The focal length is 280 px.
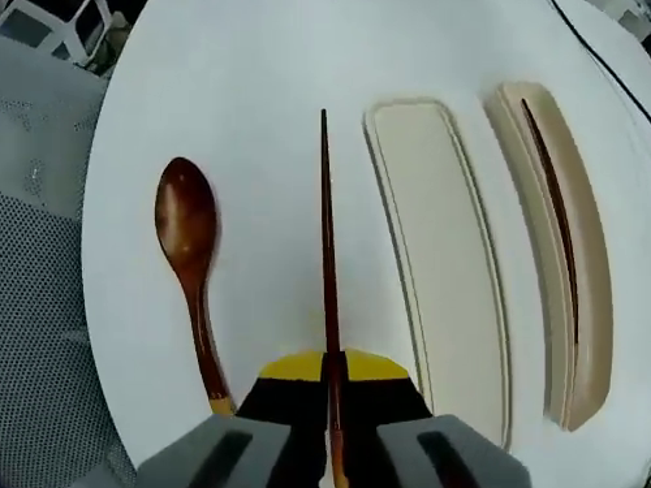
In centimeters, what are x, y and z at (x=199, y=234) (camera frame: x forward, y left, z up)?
(13.2, 6.5, 0.4)

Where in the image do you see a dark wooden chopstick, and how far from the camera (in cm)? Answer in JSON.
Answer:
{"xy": [326, 237], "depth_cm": 13.8}

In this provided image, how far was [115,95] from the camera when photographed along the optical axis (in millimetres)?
166

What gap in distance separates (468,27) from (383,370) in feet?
0.877

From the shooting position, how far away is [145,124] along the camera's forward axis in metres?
0.158

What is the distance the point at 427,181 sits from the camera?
0.464ft

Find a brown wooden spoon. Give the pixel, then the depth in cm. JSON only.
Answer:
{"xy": [192, 250], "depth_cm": 13.1}

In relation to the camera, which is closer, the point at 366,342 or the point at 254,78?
the point at 366,342

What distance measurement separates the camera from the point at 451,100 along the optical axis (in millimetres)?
150

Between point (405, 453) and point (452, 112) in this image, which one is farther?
point (452, 112)

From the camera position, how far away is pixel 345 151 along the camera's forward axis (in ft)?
0.481

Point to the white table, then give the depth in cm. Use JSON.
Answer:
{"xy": [276, 68], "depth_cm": 15.9}

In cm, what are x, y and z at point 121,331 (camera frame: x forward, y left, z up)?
(13.6, 13.1, -5.9)

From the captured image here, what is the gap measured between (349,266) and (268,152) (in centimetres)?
7.8

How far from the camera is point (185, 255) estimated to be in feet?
0.427

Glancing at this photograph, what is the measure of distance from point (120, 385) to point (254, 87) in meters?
0.224

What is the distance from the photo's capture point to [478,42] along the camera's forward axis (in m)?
0.159

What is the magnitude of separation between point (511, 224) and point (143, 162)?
23.9cm

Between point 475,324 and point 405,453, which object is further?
point 475,324

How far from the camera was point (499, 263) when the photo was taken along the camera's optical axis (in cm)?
13.3
